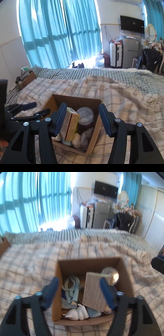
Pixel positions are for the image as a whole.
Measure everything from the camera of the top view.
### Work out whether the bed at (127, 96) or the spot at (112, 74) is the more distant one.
the spot at (112, 74)

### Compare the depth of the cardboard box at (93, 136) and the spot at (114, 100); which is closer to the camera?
the cardboard box at (93, 136)

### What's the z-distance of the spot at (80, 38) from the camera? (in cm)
209.5cm

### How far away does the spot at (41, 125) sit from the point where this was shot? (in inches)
2.4in

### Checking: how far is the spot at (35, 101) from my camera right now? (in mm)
406mm

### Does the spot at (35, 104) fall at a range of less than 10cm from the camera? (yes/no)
no

